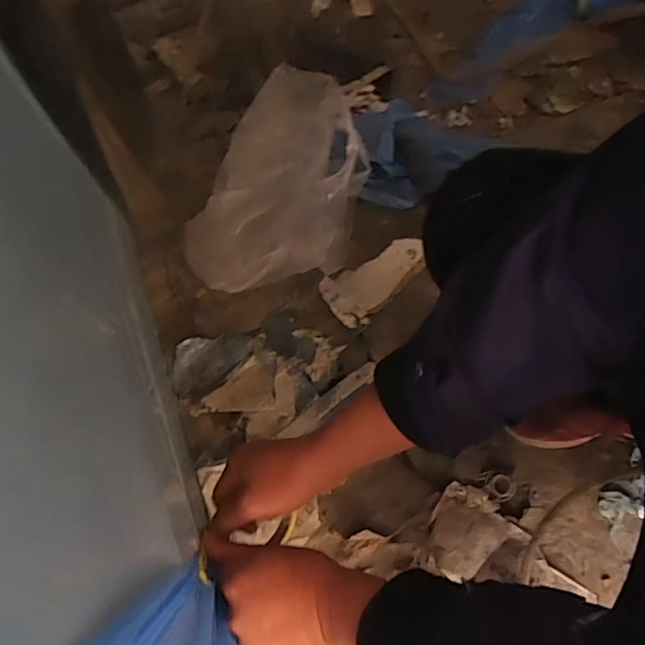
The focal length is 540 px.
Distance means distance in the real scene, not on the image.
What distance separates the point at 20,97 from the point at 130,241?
165mm

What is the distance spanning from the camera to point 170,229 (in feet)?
2.978

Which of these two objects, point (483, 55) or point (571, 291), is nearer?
point (571, 291)

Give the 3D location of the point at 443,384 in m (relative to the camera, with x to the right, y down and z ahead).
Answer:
(0.087, 0.046, 0.373)

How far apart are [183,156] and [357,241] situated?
1.141 ft

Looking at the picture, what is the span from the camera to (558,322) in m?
0.328

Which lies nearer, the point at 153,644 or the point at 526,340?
the point at 153,644

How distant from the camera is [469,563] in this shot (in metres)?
0.682

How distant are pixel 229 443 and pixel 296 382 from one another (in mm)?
127

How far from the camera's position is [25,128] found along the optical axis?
0.501m

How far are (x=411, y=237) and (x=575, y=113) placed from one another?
0.351 m

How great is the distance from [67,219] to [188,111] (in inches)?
21.28

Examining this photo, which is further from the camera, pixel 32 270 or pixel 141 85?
pixel 141 85

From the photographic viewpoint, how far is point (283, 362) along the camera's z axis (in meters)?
0.796

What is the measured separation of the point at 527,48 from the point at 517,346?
80.6 cm

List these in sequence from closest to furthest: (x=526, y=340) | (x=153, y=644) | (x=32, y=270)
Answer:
(x=153, y=644), (x=526, y=340), (x=32, y=270)

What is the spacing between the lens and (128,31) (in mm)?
1078

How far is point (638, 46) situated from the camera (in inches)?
36.38

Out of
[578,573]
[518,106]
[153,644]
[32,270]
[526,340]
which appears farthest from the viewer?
[518,106]

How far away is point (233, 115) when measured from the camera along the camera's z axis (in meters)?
0.983

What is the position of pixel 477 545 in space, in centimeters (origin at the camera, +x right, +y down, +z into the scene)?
(21.3, 30.7, 69.4)

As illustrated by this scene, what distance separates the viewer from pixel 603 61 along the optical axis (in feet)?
3.066

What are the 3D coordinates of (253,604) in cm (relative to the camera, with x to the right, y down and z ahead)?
(-5.4, 22.9, 41.7)
